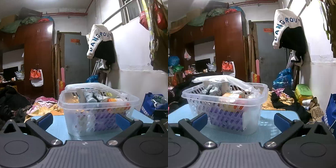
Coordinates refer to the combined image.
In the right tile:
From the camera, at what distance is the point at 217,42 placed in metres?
2.482

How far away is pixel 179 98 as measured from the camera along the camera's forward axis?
3.479ft

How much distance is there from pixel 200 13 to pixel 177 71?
6.291ft

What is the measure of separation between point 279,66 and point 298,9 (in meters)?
1.686

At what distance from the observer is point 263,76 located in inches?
110.62

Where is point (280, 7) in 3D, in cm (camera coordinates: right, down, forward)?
(86.8, -218.3, 235.0)

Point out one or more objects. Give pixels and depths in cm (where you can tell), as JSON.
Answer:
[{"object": "clear perforated plastic basket", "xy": [256, 91]}, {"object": "light blue table", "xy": [270, 129], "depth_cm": 32.3}]

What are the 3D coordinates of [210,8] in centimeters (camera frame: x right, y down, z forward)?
(-116.1, -228.4, 232.2)

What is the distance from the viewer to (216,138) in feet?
0.901

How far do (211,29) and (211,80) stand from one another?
8.835 ft

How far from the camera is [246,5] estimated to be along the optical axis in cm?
262.7

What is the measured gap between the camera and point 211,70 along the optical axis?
9.029 feet

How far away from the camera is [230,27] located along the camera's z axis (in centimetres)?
234.9

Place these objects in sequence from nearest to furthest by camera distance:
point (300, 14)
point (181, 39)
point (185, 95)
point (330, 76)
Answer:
point (185, 95), point (330, 76), point (300, 14), point (181, 39)

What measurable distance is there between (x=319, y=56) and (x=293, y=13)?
2.602 feet

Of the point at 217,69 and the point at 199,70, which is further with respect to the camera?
the point at 199,70

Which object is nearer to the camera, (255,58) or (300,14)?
(300,14)

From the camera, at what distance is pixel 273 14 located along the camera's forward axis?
8.514 feet
